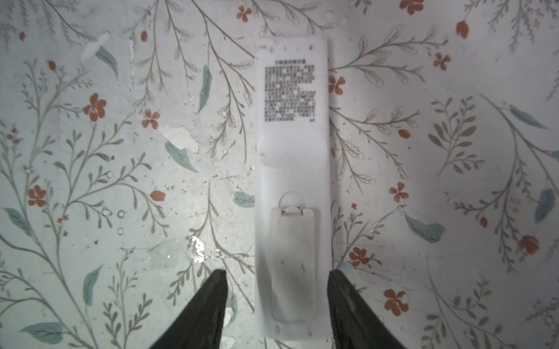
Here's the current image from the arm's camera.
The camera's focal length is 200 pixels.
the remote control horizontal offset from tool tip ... 0.010 metres to the right
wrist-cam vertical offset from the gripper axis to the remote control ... 0.028 metres up
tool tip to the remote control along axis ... 0.042 metres
